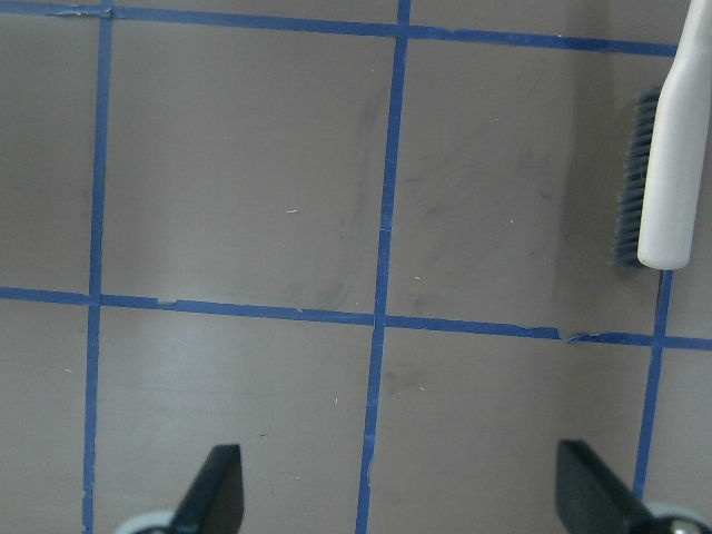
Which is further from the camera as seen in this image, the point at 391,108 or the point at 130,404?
the point at 130,404

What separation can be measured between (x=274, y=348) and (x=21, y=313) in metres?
0.22

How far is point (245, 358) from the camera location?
44.5 centimetres

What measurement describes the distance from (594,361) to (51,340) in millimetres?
467

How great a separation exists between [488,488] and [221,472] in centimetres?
38.4

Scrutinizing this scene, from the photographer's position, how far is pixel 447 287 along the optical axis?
1.428 feet

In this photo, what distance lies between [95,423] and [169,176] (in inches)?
8.94

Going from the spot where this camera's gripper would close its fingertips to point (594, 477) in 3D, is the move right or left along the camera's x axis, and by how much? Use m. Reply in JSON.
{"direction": "right", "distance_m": 0.044}

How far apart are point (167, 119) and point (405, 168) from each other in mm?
201

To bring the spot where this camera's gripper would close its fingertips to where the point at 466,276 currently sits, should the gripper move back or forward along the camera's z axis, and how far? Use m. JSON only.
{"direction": "forward", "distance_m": 0.274}

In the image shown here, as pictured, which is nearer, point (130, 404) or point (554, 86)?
point (554, 86)

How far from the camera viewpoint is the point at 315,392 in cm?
44.7

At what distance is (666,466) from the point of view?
1.465 ft

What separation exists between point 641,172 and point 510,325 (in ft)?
0.53

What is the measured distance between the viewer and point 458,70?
41.8 cm

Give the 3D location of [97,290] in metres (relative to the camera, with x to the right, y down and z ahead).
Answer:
(-0.223, 0.019, 0.442)

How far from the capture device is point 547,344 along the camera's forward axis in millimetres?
438

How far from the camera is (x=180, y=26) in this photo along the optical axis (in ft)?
1.38

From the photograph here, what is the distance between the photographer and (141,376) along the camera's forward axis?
1.473 ft

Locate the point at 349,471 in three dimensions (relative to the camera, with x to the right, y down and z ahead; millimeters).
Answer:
(-7, 178, 453)

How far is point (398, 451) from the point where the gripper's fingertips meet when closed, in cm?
30.8

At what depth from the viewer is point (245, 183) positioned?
16.94 inches

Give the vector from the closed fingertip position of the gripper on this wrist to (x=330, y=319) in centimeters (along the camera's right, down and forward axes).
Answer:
(-3.5, -1.4, 28.0)

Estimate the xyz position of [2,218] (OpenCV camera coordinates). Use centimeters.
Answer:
(-30.2, -4.3, 43.8)
